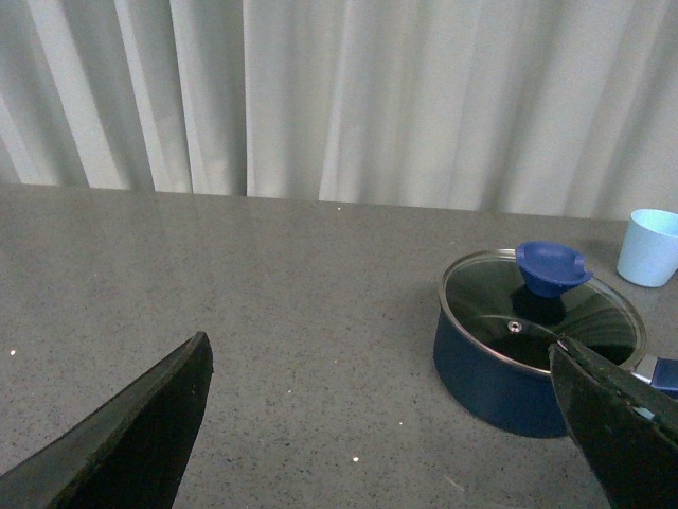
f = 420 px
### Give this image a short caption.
Blue lidded pot and cup before a gripper

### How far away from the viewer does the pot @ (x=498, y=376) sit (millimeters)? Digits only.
327

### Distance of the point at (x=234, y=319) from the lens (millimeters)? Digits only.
476

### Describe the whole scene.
A dark blue pot with a glass lid and a blue knob sits on the right side of a speckled grey-brown surface, with a light blue cup behind it. A pale curtain hangs across the background. Two dark gripper fingers reach in from the lower left and lower right.

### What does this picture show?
It shows a robot gripper's view of a dark blue lidded pot and a light blue cup on a speckled surface in front of a pale curtain.

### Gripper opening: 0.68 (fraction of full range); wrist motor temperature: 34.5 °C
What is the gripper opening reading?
The gripper opening is 0.68 of its full range.

